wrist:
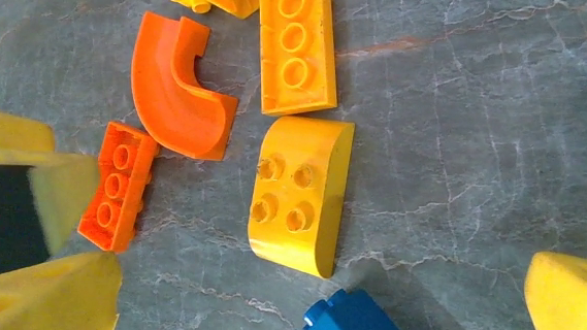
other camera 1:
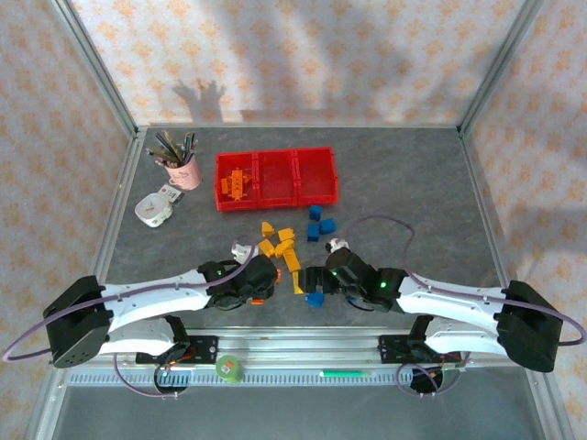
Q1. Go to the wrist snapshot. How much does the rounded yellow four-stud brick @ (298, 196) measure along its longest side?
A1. ~5.9 cm

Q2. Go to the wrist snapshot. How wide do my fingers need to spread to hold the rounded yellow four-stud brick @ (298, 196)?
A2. ~3.6 cm

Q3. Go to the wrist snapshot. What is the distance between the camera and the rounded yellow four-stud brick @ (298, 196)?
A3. ~15.3 cm

